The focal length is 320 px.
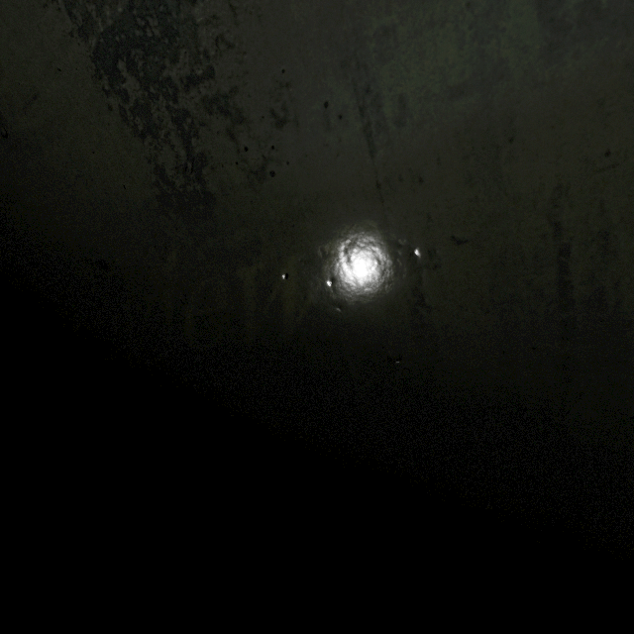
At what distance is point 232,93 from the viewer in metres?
0.68

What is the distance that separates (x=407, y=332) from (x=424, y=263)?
0.61 ft

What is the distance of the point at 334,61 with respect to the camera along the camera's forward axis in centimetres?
58

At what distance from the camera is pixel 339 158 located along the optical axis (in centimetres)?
66

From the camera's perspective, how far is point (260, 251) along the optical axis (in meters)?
0.85

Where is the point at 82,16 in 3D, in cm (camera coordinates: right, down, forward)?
(-54, -70, 73)

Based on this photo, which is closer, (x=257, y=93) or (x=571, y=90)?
(x=571, y=90)

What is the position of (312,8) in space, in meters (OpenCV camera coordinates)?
(-0.01, -0.54, 0.56)

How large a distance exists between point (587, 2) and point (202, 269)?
942 mm

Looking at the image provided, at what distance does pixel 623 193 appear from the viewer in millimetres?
512

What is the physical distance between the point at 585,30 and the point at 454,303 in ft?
1.52

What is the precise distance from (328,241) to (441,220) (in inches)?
10.0

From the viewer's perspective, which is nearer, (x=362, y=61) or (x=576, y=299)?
(x=362, y=61)

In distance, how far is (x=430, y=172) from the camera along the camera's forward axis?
61 centimetres

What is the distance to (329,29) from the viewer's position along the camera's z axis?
0.56 metres

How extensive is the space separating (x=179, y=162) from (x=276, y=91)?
0.33 m

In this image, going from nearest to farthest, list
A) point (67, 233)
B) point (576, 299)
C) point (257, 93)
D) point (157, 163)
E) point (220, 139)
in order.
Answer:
point (576, 299)
point (257, 93)
point (220, 139)
point (157, 163)
point (67, 233)

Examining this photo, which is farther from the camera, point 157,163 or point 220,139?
point 157,163

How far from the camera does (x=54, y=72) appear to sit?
0.84 meters

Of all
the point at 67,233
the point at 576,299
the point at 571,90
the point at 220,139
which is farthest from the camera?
the point at 67,233

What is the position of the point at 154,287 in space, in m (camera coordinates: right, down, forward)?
(-0.57, -0.10, 1.10)

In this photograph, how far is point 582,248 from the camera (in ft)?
1.86

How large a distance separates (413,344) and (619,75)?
22.5 inches
